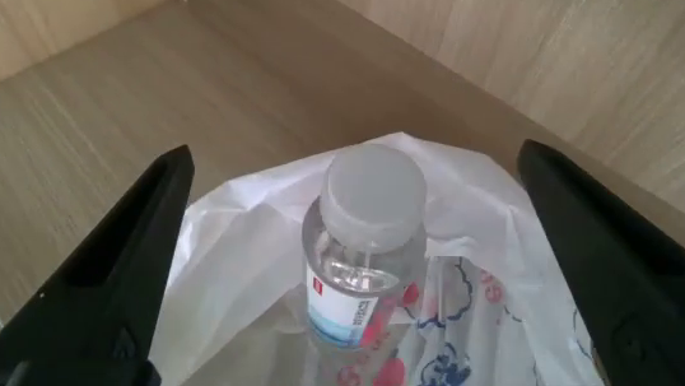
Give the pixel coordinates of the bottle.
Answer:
(360, 250)

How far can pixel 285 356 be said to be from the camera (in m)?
0.291

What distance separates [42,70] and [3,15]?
6.6 centimetres

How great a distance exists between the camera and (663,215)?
355 millimetres

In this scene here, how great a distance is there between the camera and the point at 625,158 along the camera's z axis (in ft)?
1.176

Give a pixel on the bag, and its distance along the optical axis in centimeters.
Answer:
(233, 320), 28.9 centimeters

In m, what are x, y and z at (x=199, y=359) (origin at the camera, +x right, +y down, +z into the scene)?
(-0.098, 0.114, 0.280)

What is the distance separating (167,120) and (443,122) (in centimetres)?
28.1

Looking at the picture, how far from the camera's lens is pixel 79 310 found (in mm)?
69

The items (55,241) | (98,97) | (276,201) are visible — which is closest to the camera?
(276,201)

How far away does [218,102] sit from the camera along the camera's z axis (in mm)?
425

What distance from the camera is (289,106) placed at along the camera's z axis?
425 mm

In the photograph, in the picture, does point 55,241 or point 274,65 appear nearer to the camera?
point 55,241

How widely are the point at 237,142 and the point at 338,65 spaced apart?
6.00 inches

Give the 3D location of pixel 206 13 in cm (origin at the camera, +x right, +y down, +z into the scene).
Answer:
(-17.2, -22.8, 50.4)

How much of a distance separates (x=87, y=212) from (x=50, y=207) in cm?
3.5

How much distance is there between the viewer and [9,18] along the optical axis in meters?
0.389

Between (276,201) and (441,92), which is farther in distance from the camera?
(441,92)

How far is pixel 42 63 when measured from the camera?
17.39 inches
